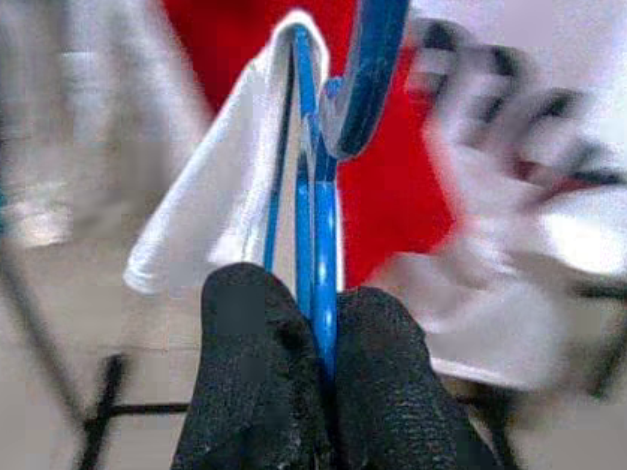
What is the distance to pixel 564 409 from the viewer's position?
40.60 inches

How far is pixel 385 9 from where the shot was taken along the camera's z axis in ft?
0.215

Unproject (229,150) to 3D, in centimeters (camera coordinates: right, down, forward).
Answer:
(-3.1, -3.1, 21.9)

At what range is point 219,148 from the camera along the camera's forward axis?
0.219m

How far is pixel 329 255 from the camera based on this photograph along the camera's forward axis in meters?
0.090

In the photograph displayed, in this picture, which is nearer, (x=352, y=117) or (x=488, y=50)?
(x=352, y=117)

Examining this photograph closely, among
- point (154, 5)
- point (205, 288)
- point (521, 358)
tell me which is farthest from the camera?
point (521, 358)

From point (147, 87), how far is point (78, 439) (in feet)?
2.504

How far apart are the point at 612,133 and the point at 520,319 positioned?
0.222m

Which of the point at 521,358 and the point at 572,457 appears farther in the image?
the point at 572,457

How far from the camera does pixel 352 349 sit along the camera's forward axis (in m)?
0.074

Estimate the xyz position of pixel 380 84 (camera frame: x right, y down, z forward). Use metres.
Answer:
(0.008, -0.018, 0.072)

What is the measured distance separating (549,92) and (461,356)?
0.321m

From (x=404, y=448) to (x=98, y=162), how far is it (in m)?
0.488

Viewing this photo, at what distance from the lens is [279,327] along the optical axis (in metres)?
0.075

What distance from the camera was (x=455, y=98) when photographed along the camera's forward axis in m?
0.577

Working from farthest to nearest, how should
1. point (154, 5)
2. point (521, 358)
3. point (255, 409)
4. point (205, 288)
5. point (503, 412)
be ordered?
point (503, 412)
point (521, 358)
point (154, 5)
point (205, 288)
point (255, 409)

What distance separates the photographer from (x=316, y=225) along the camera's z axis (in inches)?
3.75

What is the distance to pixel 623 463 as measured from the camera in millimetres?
948

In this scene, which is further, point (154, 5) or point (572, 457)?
point (572, 457)

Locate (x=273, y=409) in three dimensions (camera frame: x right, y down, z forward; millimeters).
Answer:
(-4, 18, 62)

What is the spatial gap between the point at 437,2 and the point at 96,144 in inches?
12.85

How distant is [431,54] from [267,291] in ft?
1.729
